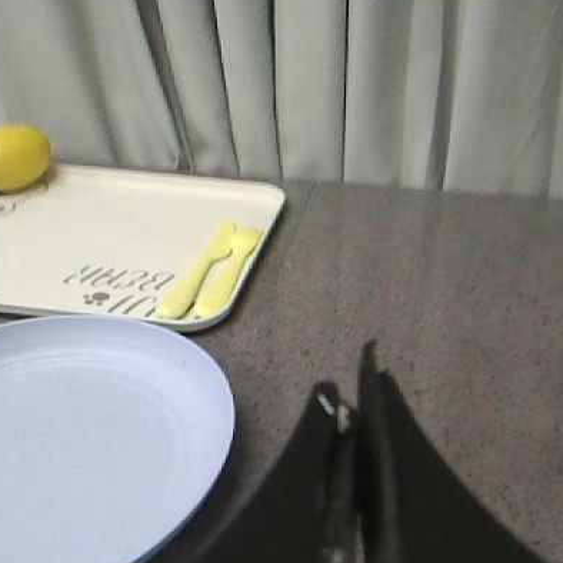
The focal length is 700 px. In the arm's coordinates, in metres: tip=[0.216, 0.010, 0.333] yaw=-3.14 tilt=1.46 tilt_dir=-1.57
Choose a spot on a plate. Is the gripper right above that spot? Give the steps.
Plate: pixel (57, 443)
Spot straight below the gripper: below the picture
Gap right in the picture: about -0.173 m
Gap up in the picture: about 0.229 m
Picture right, in the arm's axes = (cos(yaw), sin(yaw)) = (cos(-3.14), sin(-3.14)) = (-1.000, -0.002)
Picture up, in the arm's axes = (-sin(yaw), cos(yaw)) = (0.002, -1.000)
Move = gap right * picture right + gap up * picture up = -0.173 * (-1.000, -0.002) + 0.229 * (0.002, -1.000) = (0.173, -0.229) m
Target = tip + move = (0.216, 0.010) + (0.173, -0.229) = (0.389, -0.219) m
Distance to move = sqrt(0.173^2 + (-0.229)^2) = 0.287 m
Lined up (within 0.02 m)? 0.287 >= 0.02, so no
